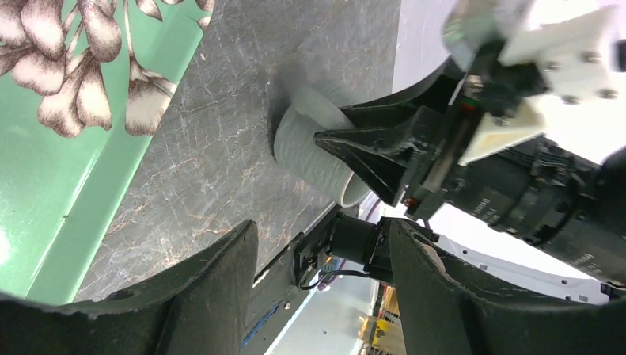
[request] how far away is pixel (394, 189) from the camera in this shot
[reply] About 234 mm.
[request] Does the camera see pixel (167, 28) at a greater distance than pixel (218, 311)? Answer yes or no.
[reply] yes
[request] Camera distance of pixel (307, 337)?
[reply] Depth: 536 mm.
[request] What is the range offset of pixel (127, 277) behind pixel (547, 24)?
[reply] Pixel (127, 277) is farther by 121 mm.
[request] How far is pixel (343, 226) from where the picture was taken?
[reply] Somewhere near 494 mm.
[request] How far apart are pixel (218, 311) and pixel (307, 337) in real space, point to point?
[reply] About 494 mm.
